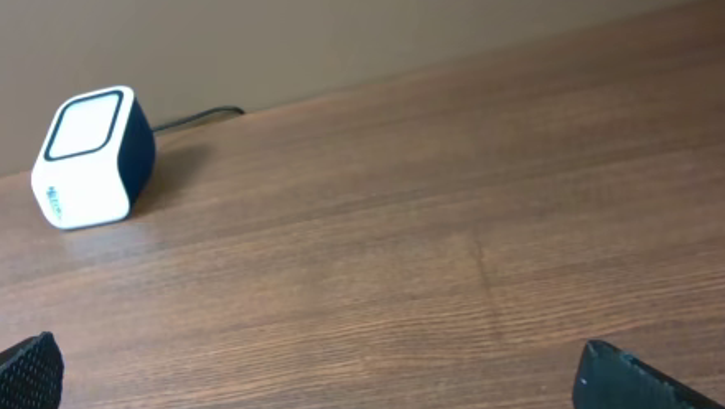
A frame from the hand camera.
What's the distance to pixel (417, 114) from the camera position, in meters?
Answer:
0.513 m
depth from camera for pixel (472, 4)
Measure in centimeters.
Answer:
56.1 cm
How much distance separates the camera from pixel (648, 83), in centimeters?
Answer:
46.6 cm
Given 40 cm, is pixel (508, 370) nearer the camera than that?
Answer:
yes
